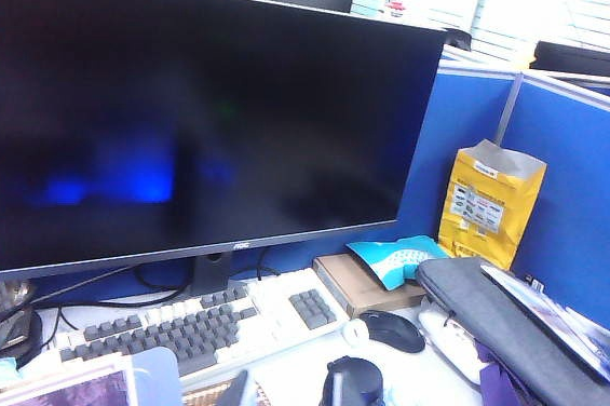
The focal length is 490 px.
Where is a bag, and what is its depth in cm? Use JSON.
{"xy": [496, 181], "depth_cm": 99.7}
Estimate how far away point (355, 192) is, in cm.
83.1
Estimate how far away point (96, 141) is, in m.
0.577
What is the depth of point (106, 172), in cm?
60.0
